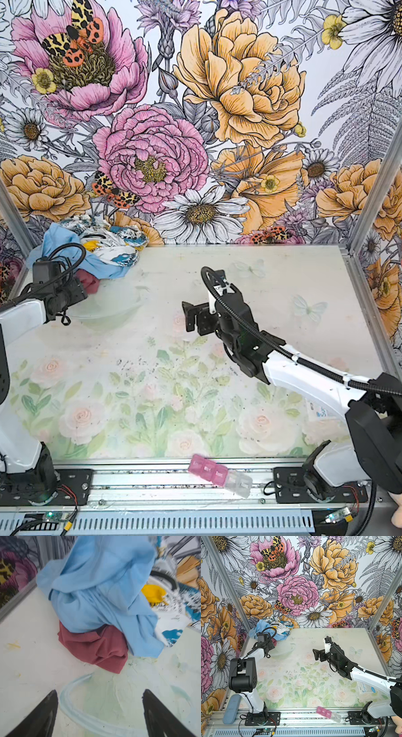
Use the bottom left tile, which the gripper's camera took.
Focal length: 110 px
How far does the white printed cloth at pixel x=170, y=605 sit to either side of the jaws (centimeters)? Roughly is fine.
Close to 13 centimeters right.
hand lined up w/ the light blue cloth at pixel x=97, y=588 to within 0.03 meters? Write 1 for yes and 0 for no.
0
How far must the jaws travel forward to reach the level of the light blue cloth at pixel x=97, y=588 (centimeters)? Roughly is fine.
Around 12 centimeters forward.
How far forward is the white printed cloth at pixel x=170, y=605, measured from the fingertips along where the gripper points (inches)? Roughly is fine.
6 inches forward.
